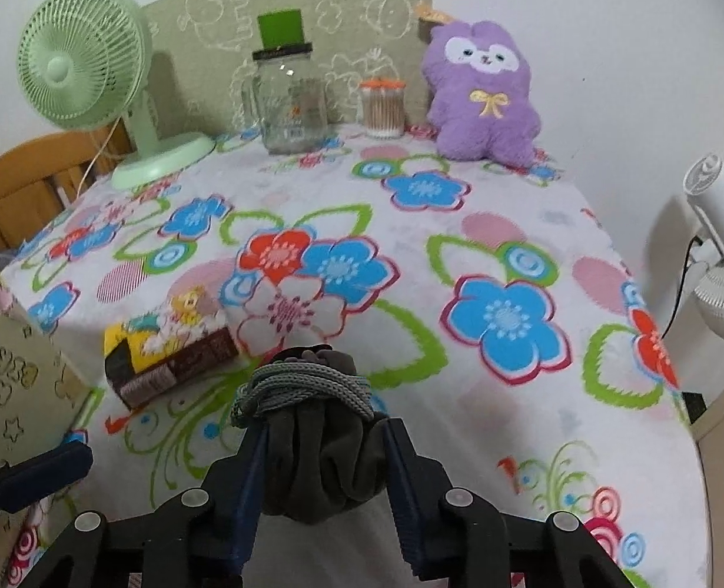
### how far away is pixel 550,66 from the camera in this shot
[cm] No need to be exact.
40 cm

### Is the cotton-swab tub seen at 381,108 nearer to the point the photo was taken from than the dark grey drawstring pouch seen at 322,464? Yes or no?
no

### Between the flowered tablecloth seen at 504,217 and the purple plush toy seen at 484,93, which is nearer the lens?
the flowered tablecloth

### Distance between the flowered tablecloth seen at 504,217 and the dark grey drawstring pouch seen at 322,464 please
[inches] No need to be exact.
10 in

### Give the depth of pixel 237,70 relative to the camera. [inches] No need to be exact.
19 in

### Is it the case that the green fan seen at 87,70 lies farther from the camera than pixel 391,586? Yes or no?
yes

